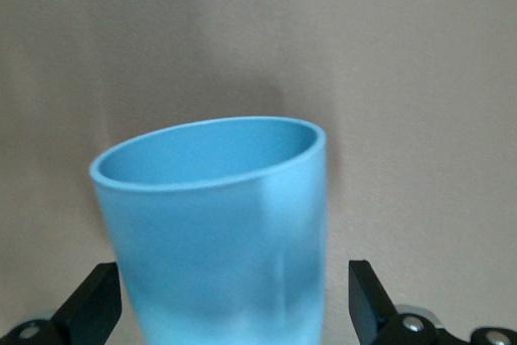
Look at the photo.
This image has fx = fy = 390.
Where in the image can you see the cup? It may not be in the frame, in which case answer "None".

(219, 219)

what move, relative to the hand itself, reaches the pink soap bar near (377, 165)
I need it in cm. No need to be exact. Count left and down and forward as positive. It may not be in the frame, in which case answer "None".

None

